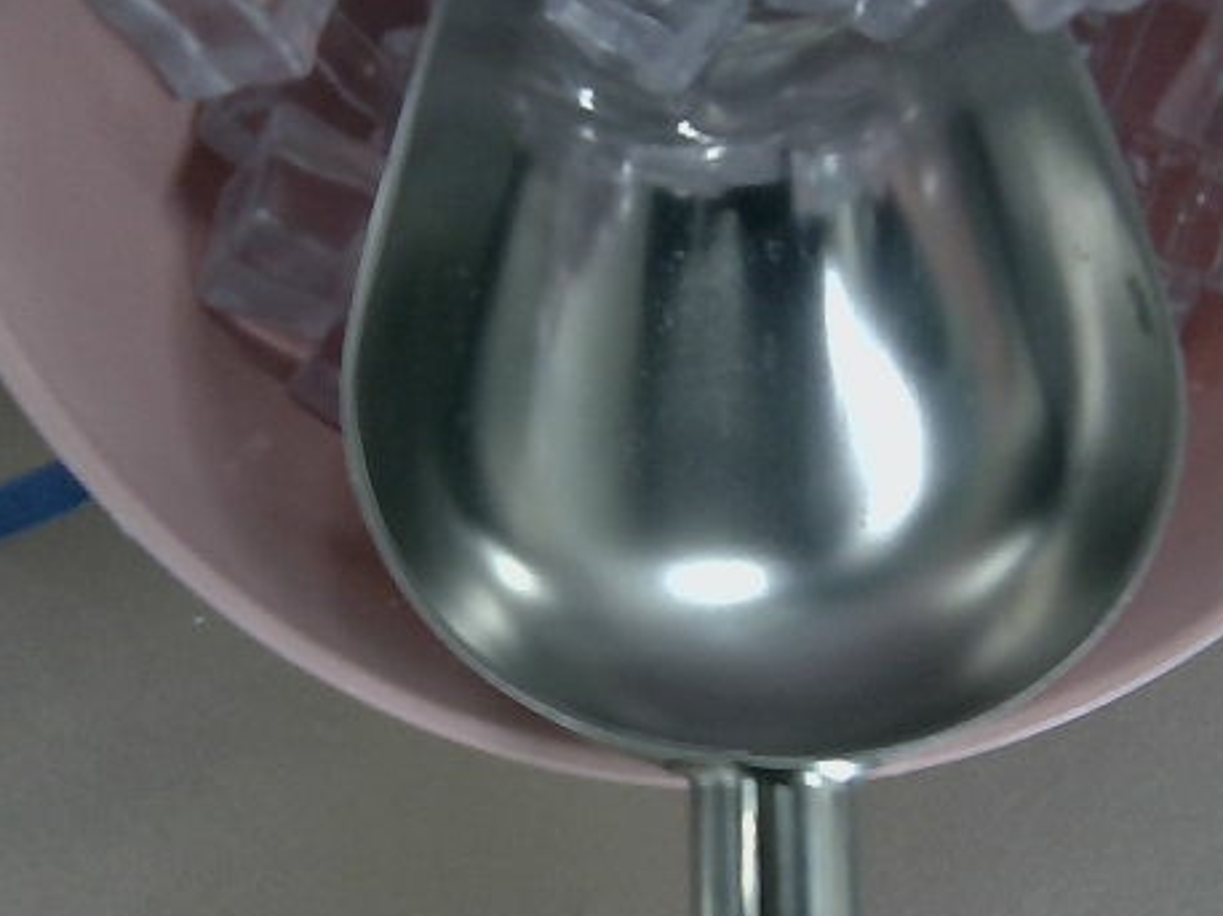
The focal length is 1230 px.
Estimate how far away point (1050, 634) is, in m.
0.15
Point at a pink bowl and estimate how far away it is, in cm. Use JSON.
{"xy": [36, 142], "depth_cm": 16.0}
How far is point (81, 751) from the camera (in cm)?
26.0
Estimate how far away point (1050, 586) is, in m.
0.15
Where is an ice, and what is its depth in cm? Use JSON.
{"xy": [225, 9], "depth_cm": 16.9}
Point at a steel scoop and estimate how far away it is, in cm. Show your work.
Position in the image: (765, 407)
Endpoints: (350, 466), (1089, 635)
Size in the image = √((1089 − 350)² + (635 − 466)²) = 758 px
Actual size ≈ 9.1 cm
Distance = focal length × actual size ÷ size in the image = 1230 × 9.1 ÷ 758 = 14.8 cm
